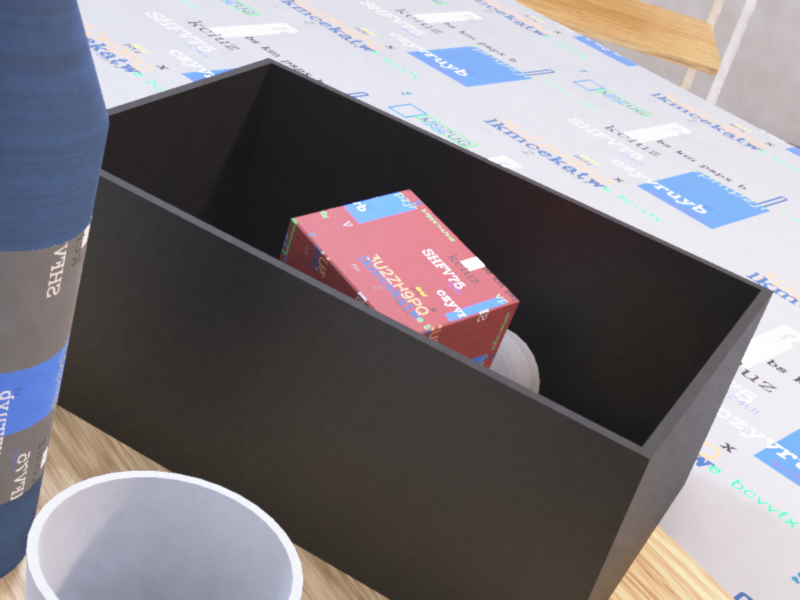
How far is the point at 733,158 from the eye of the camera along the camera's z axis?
1.223 meters

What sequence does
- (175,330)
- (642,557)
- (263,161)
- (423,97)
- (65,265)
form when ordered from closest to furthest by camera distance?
(65,265) → (175,330) → (642,557) → (263,161) → (423,97)

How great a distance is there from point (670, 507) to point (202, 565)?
0.328m

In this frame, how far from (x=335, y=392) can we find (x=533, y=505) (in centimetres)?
9.3

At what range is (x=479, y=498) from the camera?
55.1 centimetres

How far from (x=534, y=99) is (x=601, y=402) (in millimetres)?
531

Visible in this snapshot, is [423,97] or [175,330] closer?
[175,330]

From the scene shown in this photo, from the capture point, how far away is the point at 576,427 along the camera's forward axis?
0.521m

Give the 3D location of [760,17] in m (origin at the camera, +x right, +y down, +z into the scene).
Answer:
(0.995, -0.780, 3.829)

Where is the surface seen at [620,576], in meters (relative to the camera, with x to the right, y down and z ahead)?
(0.100, 0.126, 0.631)

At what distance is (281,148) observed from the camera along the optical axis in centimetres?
77.6

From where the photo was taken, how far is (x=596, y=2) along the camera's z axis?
2510mm

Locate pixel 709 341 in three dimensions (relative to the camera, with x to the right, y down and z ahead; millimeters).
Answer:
(155, 21, 696)

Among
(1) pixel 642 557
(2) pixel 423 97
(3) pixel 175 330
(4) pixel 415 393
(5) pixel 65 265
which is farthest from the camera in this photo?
(2) pixel 423 97

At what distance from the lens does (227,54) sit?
110.3 centimetres

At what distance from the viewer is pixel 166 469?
2.047 feet

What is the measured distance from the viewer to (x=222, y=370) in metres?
0.591

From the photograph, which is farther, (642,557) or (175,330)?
(642,557)

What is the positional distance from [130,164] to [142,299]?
106 mm

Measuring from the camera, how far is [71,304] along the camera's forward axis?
0.496m

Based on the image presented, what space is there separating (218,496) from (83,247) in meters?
0.106

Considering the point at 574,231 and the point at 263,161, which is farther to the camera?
the point at 263,161

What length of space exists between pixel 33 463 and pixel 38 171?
0.129m
